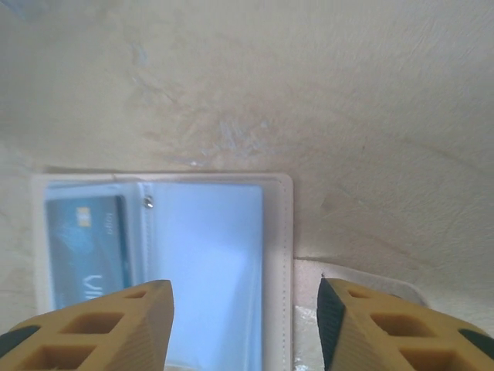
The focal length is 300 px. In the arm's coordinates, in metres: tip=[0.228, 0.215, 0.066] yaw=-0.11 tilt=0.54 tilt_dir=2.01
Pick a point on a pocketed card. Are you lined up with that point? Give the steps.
Pocketed card: pixel (85, 239)
Spot straight below the gripper: (282, 253)
Error right in the picture: about -0.120 m
Error up in the picture: about 0.000 m
Picture right, in the arm's axes = (cos(yaw), sin(yaw)) = (cos(-0.11), sin(-0.11)) = (0.994, -0.110)
Picture up, in the arm's axes = (-sin(yaw), cos(yaw)) = (0.110, 0.994)
Move = error right * picture right + error up * picture up = -0.120 * (0.994, -0.110) + 0.000 * (0.110, 0.994) = (-0.119, 0.013) m
Goal = tip + move = (0.228, 0.215) + (-0.119, 0.013) = (0.109, 0.228) m
Distance to move = sqrt((-0.119)^2 + 0.013^2) = 0.120 m
Lined up (within 0.02 m)? 0.120 >= 0.02, so no
